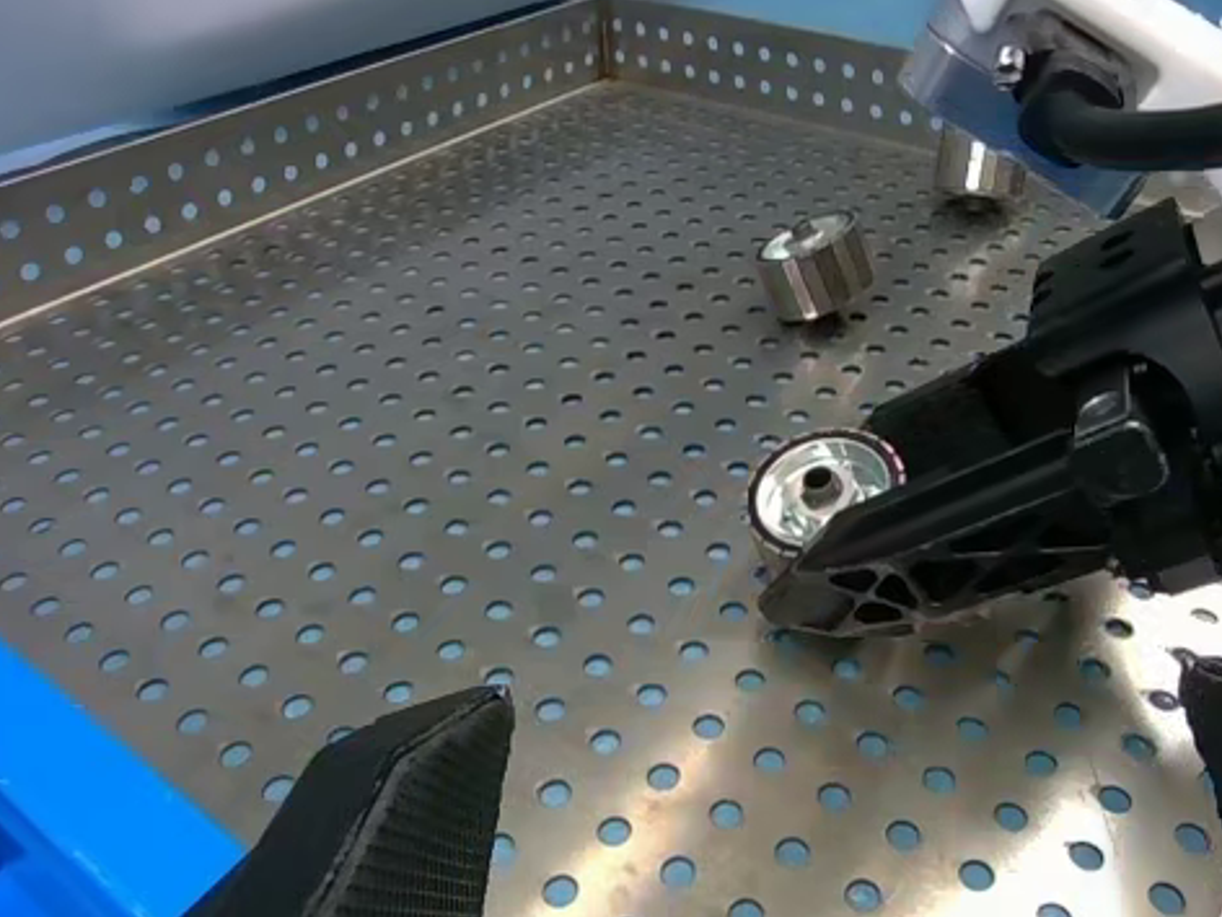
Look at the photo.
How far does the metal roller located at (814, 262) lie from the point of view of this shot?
30.4 cm.

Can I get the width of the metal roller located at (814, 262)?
3.3 cm.

